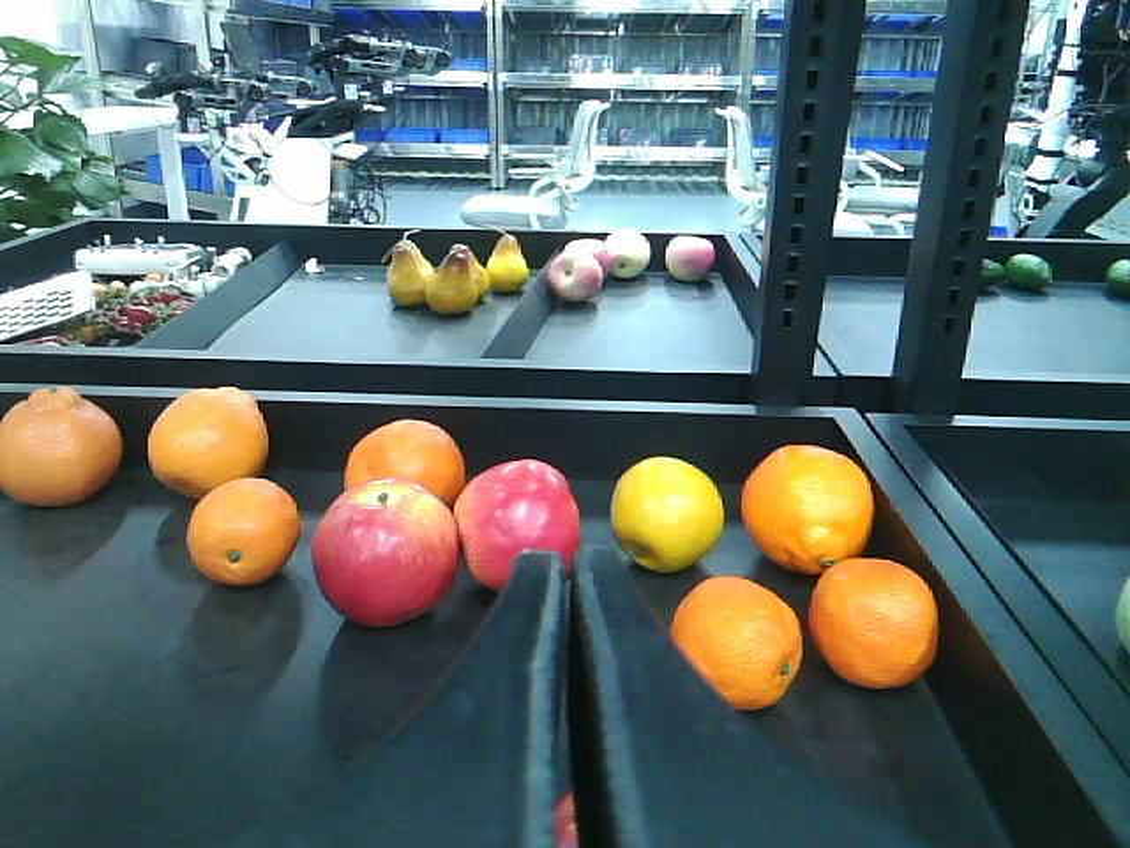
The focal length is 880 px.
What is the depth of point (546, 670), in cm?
8.7
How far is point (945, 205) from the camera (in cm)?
69.2
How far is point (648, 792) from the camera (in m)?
0.065
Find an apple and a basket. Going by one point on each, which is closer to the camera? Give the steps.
Apple: pixel (385, 539), depth ≈ 54.9 cm
Basket: pixel (32, 308), depth ≈ 113.3 cm
Comparison: 54.9 < 113.3
Answer: apple
